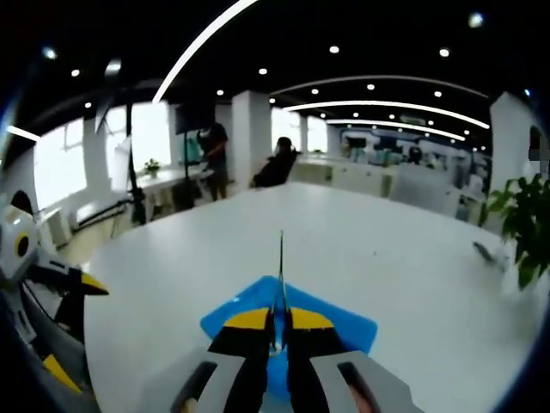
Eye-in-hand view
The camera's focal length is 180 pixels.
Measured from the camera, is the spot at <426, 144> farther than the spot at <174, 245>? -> Yes
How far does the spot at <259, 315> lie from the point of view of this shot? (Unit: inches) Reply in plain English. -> In this image, the depth of the spot at <259, 315> is roughly 3.5 inches.
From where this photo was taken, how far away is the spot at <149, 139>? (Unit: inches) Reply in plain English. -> The spot at <149, 139> lies at roughly 120.9 inches from the camera.
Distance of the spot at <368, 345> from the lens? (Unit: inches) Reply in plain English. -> Relative to the camera, the spot at <368, 345> sits at a depth of 5.4 inches.
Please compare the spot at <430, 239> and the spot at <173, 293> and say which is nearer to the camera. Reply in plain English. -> In the comparison between the spot at <430, 239> and the spot at <173, 293>, the closer to the camera is the spot at <173, 293>.
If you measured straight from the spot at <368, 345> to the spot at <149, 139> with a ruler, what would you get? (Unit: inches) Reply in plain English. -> The distance from the spot at <368, 345> to the spot at <149, 139> is 181.9 inches.
